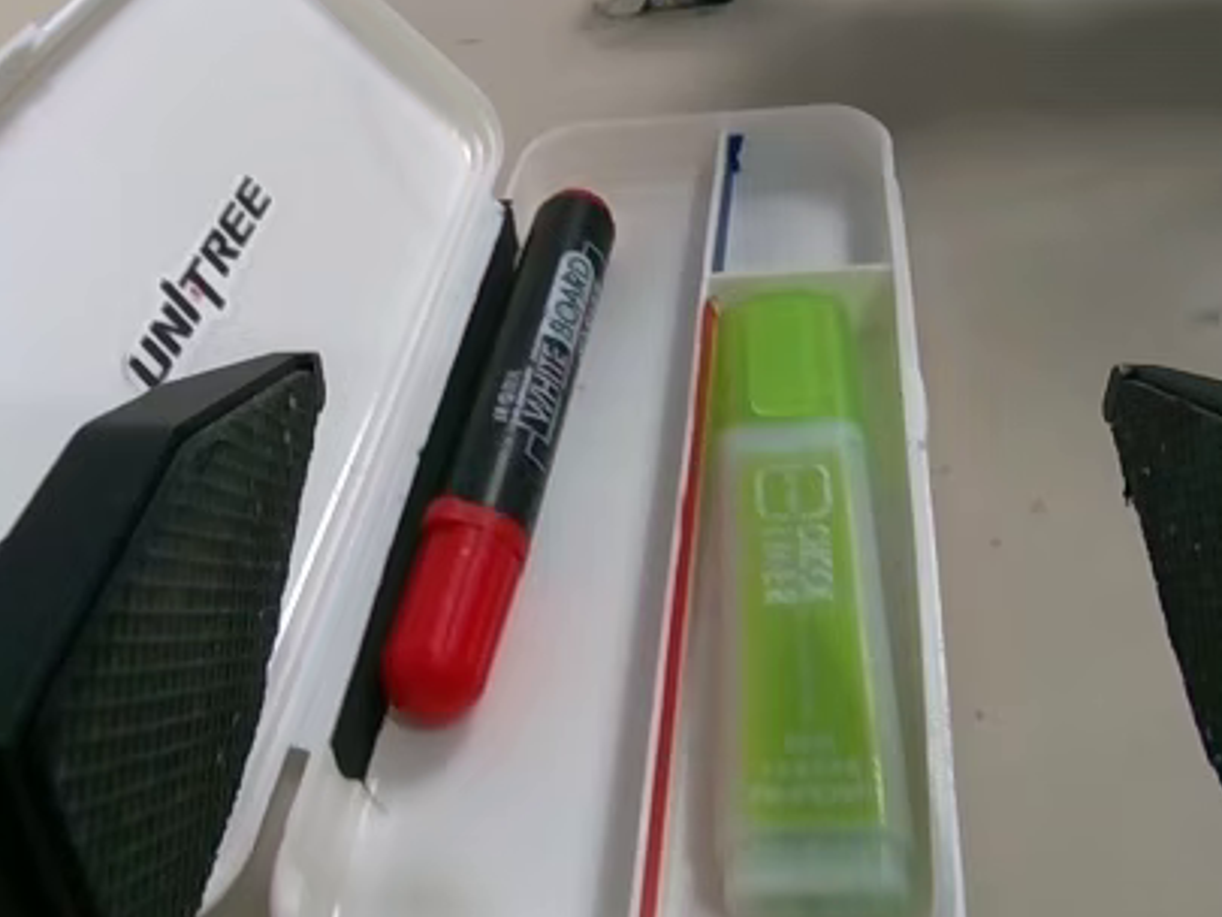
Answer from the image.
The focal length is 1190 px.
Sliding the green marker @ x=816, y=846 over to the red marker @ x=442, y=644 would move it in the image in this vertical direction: up.
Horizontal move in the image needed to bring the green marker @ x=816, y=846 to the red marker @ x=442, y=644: left.
